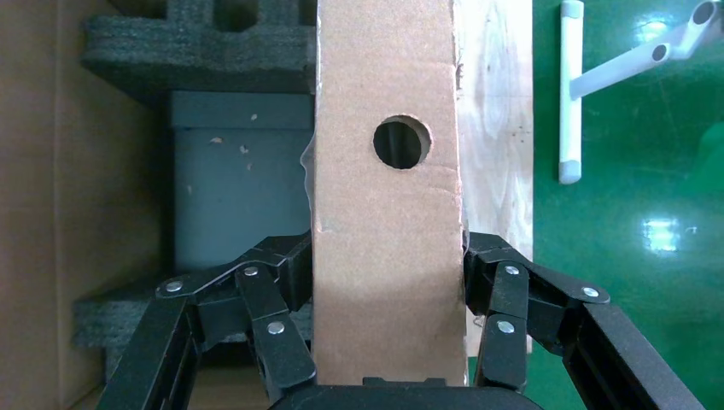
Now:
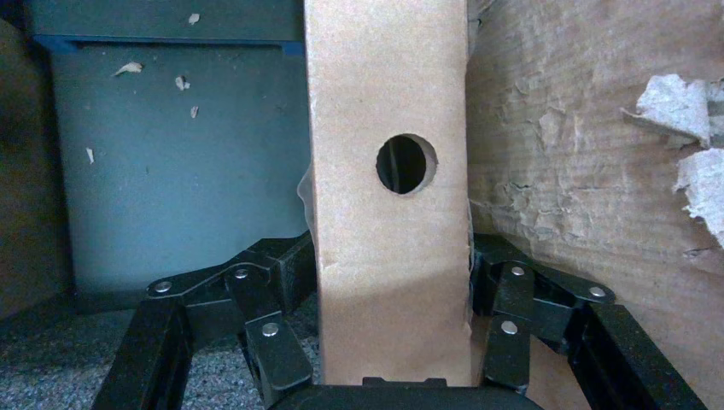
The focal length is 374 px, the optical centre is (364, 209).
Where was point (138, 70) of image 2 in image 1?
[220, 141]
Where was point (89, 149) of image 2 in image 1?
[189, 186]
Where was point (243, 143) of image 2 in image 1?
[277, 186]
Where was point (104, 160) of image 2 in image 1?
[196, 192]
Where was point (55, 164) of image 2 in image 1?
[170, 194]
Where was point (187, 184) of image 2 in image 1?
[242, 210]
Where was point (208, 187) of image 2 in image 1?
[254, 212]
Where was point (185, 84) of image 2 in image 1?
[245, 150]
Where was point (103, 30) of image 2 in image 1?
[204, 122]
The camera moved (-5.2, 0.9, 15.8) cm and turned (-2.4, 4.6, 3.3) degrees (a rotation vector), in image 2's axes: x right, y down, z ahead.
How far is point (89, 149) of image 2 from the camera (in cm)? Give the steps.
Match in image 1: (189, 186)
Lens distortion: small
With the camera's turn undone = (189, 186) rotated by (2.4, -4.6, -3.3) degrees = (149, 180)
Shift in x = 149 - 89 = 60 px
Pixels from centre = 149 - 364 = -215 px
Depth = (focal length * move right - pixels from centre * move ahead) / shift = (374 * (-5.2) - (-215) * 15.8) / 60 = (-1944.8 - (-3397)) / 60 = 1452.2 / 60 = 24.2 cm
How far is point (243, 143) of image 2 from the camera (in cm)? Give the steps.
Match in image 1: (277, 186)
Lens distortion: small
With the camera's turn undone = (277, 186) rotated by (2.4, -4.6, -3.3) degrees = (243, 176)
Shift in y = 176 - 143 = 33 px
Pixels from centre = 176 - 209 = -33 px
Depth = (focal length * move down - pixels from centre * move ahead) / shift = (374 * 0.9 - (-33) * 15.8) / 33 = (336.6 - (-521.4)) / 33 = 858 / 33 = 26.0 cm
